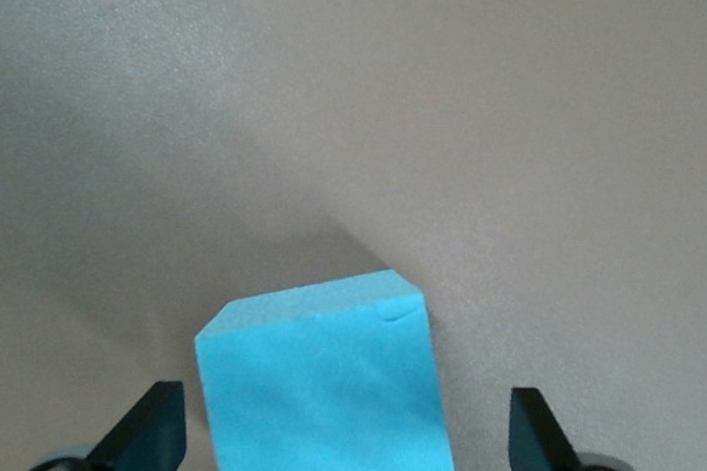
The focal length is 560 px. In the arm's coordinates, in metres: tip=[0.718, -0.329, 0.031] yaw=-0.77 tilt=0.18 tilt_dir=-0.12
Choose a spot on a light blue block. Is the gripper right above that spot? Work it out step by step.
Light blue block: pixel (329, 406)
Going straight down, the gripper lands at: (348, 414)
Gap right in the picture ≈ -0.007 m
Gap up in the picture ≈ 0.011 m
Picture right, in the arm's axes = (cos(yaw), sin(yaw)) = (cos(-0.77), sin(-0.77)) = (0.718, -0.696)
Picture up, in the arm's axes = (-sin(yaw), cos(yaw)) = (0.696, 0.718)
Move = gap right × picture right + gap up × picture up = -0.007 × (0.718, -0.696) + 0.011 × (0.696, 0.718) = (0.003, 0.013) m
Target = tip + move = (0.718, -0.329) + (0.003, 0.013) = (0.721, -0.316) m
Distance to move = √(0.003² + 0.013²) = 0.013 m
Lined up (within 0.02 m)? 0.013 < 0.02, so yes
